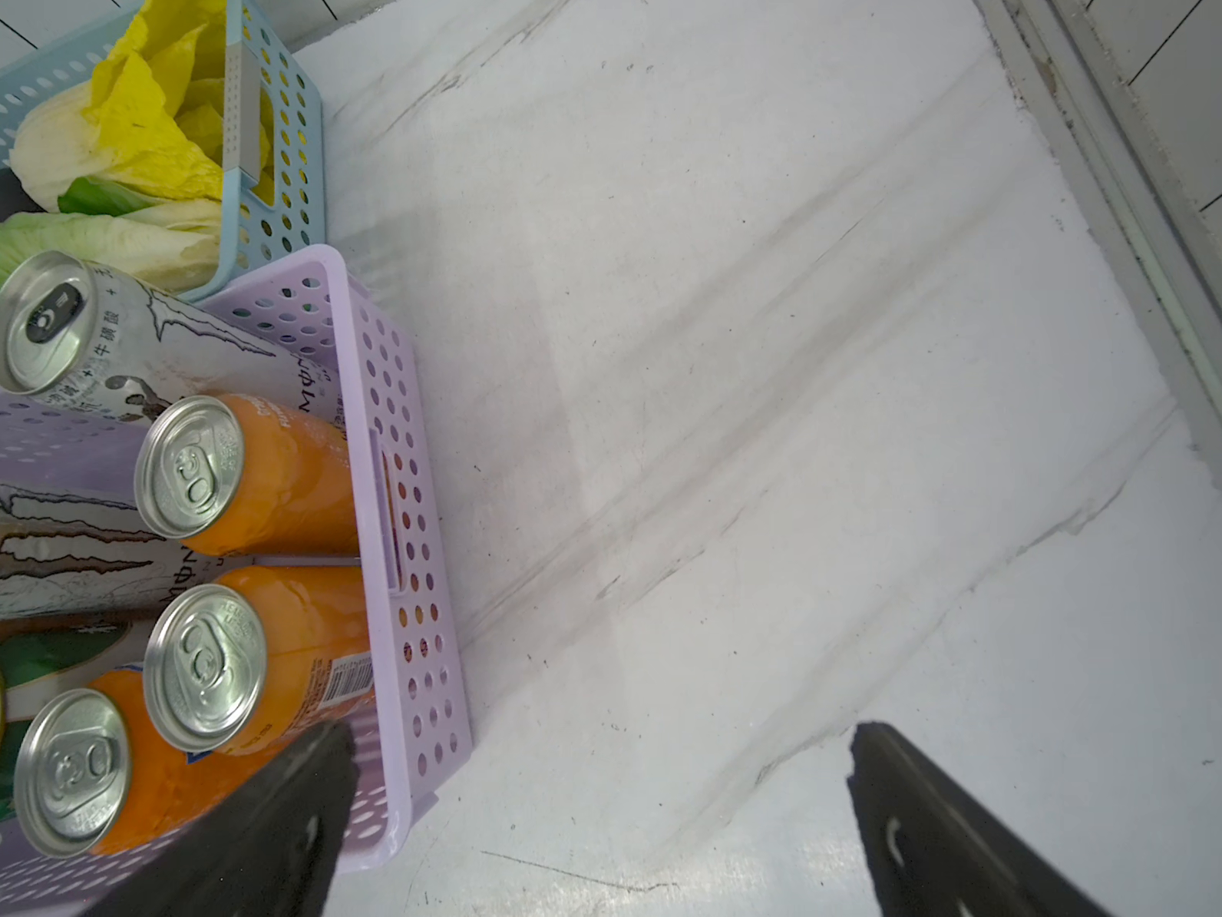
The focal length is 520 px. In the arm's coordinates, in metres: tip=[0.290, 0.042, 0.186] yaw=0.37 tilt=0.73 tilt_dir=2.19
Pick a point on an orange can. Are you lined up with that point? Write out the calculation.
Orange can: at (240, 464)
Where the gripper would land if it went straight down: (683, 652)
Error right in the picture ≈ -0.157 m
Error up in the picture ≈ 0.071 m
Picture right, in the arm's axes = (cos(yaw), sin(yaw)) = (cos(0.37), sin(0.37)) = (0.932, 0.362)
Picture up, in the arm's axes = (-sin(yaw), cos(yaw)) = (-0.362, 0.932)
Move = error right * picture right + error up * picture up = -0.157 * (0.932, 0.362) + 0.071 * (-0.362, 0.932) = (-0.172, 0.009) m
Target = tip + move = (0.290, 0.042) + (-0.172, 0.009) = (0.118, 0.051) m
Length of the move = sqrt((-0.172)^2 + 0.009^2) = 0.172 m
Lined up (within 0.02 m)? 0.172 >= 0.02, so no
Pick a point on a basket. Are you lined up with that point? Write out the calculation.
Basket: at (419, 736)
Where the gripper would land if it went straight down: (683, 652)
Error right in the picture ≈ -0.111 m
Error up in the picture ≈ -0.030 m
Picture right, in the arm's axes = (cos(yaw), sin(yaw)) = (cos(0.37), sin(0.37)) = (0.932, 0.362)
Picture up, in the arm's axes = (-sin(yaw), cos(yaw)) = (-0.362, 0.932)
Move = error right * picture right + error up * picture up = -0.111 * (0.932, 0.362) + (-0.030) * (-0.362, 0.932) = (-0.093, -0.068) m
Target = tip + move = (0.290, 0.042) + (-0.093, -0.068) = (0.197, -0.026) m
Length of the move = sqrt((-0.093)^2 + (-0.068)^2) = 0.115 m
Lined up (within 0.02 m)? 0.115 >= 0.02, so no
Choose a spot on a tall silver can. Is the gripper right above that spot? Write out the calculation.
Tall silver can: at (92, 342)
Where the gripper would land if it went straight down: (683, 652)
Error right in the picture ≈ -0.201 m
Error up in the picture ≈ 0.109 m
Picture right, in the arm's axes = (cos(yaw), sin(yaw)) = (cos(0.37), sin(0.37)) = (0.932, 0.362)
Picture up, in the arm's axes = (-sin(yaw), cos(yaw)) = (-0.362, 0.932)
Move = error right * picture right + error up * picture up = -0.201 * (0.932, 0.362) + 0.109 * (-0.362, 0.932) = (-0.227, 0.029) m
Target = tip + move = (0.290, 0.042) + (-0.227, 0.029) = (0.063, 0.071) m
Length of the move = sqrt((-0.227)^2 + 0.029^2) = 0.229 m
Lined up (within 0.02 m)? 0.229 >= 0.02, so no
